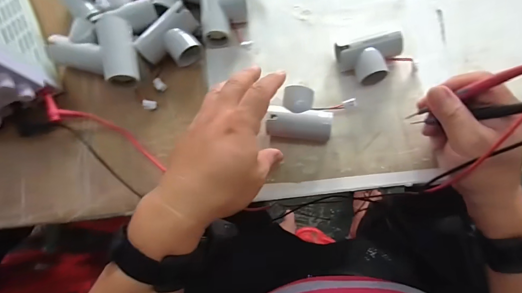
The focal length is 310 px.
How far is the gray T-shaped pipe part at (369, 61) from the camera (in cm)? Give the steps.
Endpoints: (335, 60), (403, 45)
Real size ≈ 8.2 cm
Apparent size = sqrt((403 - 335)^2 + (60 - 45)^2) = 70 px
Depth = focal length * real size / apparent size = 310 * 8.2 / 70 = 36.3 cm
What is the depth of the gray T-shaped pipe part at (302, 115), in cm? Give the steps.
Endpoints: (266, 115), (332, 115)
Real size ≈ 7.7 cm
Apparent size = 332 - 266 = 66 px
Depth = focal length * real size / apparent size = 310 * 7.7 / 66 = 36.2 cm
